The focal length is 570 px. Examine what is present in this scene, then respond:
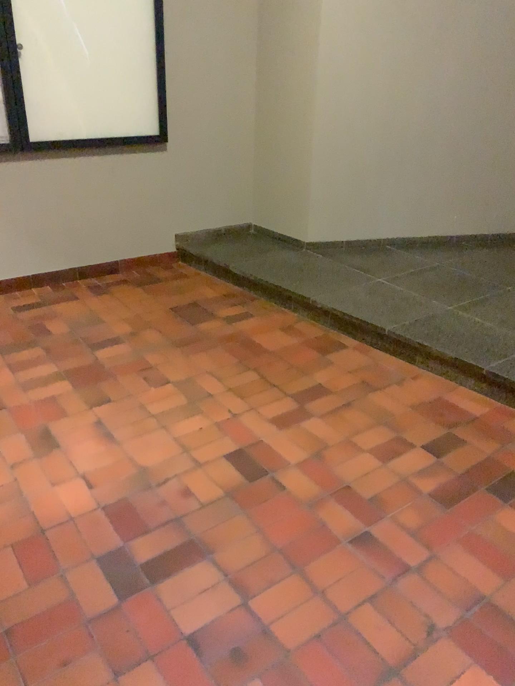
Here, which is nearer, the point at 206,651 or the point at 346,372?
the point at 206,651

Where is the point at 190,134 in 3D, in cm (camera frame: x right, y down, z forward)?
(-47, -144, 406)

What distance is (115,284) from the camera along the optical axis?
12.7ft

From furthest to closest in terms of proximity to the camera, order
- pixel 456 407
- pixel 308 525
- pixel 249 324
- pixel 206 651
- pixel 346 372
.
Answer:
pixel 249 324, pixel 346 372, pixel 456 407, pixel 308 525, pixel 206 651

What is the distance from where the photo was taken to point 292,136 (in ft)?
13.2

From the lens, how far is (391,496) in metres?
2.09

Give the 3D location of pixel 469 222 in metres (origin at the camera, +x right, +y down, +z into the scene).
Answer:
(1.66, -0.88, 4.43)

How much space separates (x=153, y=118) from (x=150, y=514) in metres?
2.83

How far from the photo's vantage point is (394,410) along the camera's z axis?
8.54 feet

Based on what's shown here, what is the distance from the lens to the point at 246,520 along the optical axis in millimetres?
1972

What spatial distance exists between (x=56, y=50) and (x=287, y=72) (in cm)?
151

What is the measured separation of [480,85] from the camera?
13.1 ft

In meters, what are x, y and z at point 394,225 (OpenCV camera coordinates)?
(1.05, -0.84, 4.32)

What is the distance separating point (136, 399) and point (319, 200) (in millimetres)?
2162

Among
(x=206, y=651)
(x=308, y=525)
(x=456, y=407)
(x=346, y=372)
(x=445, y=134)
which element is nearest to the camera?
(x=206, y=651)

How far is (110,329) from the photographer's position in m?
3.27

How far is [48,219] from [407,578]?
3.06 meters

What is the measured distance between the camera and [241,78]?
4.11m

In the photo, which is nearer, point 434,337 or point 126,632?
point 126,632

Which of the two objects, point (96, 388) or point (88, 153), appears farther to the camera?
point (88, 153)

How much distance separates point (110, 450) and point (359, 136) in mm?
2802

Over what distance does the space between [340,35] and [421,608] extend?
11.1 ft

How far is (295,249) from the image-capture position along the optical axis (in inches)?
164
